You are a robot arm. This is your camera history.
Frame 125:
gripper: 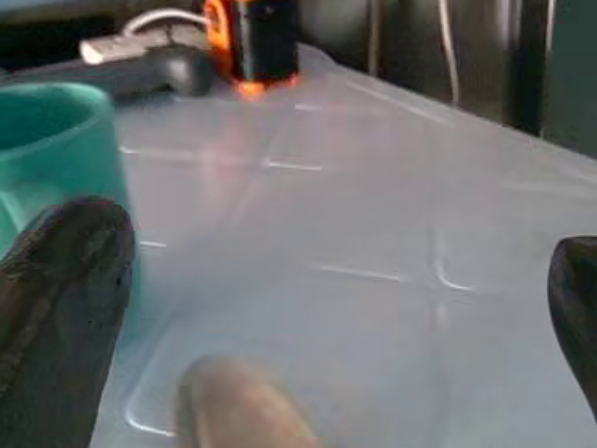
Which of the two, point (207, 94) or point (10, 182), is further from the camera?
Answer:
point (207, 94)
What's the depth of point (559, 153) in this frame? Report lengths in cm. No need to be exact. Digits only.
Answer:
40
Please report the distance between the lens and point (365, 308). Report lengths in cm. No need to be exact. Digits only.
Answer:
27
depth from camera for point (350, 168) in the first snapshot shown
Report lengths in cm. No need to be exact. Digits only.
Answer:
40
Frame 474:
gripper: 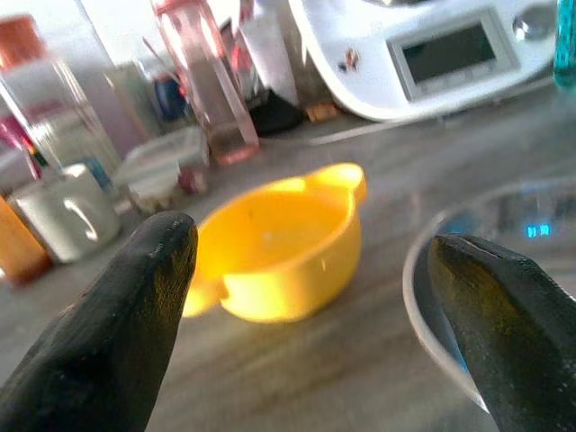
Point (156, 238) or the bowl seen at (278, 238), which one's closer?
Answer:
point (156, 238)
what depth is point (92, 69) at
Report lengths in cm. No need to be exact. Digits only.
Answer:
60
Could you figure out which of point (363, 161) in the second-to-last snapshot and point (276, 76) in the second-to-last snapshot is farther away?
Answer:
point (276, 76) in the second-to-last snapshot
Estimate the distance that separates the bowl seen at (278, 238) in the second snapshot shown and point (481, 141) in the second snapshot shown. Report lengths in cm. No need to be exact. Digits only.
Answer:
22
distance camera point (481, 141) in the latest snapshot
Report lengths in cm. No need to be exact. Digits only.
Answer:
34
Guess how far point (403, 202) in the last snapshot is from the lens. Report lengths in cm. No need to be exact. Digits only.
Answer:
29
